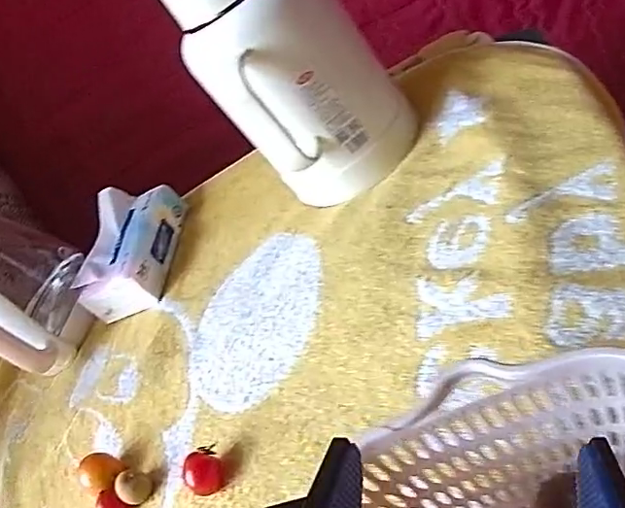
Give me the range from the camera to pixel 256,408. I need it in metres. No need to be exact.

Roughly 0.40 metres from the viewpoint.

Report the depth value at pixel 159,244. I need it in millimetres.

607 millimetres, roughly.

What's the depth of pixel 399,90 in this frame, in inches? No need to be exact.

Estimated at 19 inches.

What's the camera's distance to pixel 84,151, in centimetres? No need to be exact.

That's 117 centimetres.

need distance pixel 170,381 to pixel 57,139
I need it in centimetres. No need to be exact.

Best guess: 87 centimetres.

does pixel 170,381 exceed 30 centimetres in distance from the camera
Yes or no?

Yes

